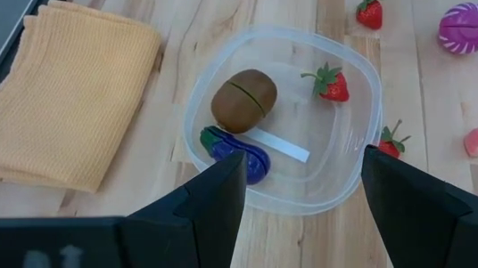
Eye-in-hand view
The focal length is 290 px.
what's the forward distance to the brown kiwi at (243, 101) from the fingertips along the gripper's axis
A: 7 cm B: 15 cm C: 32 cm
B
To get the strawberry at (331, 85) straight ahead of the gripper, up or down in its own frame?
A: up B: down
B
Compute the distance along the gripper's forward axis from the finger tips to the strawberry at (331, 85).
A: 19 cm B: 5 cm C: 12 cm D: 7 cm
A
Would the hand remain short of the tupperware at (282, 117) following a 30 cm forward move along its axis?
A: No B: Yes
A
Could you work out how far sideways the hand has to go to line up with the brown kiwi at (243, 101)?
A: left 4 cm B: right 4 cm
A
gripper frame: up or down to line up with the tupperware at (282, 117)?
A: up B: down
B
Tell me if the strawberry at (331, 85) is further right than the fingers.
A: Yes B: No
A
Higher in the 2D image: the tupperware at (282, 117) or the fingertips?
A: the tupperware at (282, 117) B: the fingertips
A
